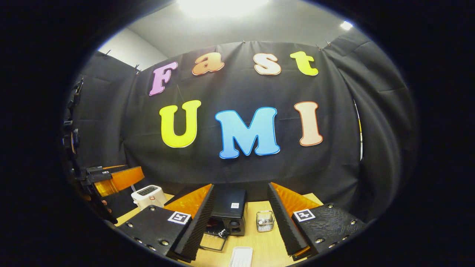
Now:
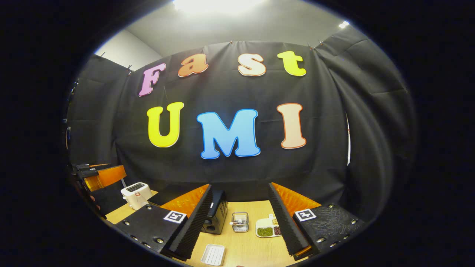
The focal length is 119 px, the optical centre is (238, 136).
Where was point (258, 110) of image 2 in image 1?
[276, 108]
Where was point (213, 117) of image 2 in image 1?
[232, 115]
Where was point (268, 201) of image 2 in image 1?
hidden
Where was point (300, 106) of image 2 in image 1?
[315, 105]
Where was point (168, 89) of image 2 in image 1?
[182, 88]
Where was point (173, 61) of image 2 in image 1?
[185, 60]
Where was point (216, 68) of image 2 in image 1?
[232, 67]
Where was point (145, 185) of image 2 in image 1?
[158, 188]
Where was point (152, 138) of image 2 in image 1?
[165, 138]
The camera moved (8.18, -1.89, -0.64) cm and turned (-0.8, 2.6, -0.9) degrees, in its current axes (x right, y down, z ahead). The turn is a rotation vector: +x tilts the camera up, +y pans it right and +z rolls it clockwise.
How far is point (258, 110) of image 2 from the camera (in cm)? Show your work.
Same point in image 1: (276, 108)
Lens distortion: too large to triangulate
Depth ~ 65.9 cm
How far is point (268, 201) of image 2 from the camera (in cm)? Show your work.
Same point in image 1: hidden, so can't triangulate
Depth ~ 60.3 cm
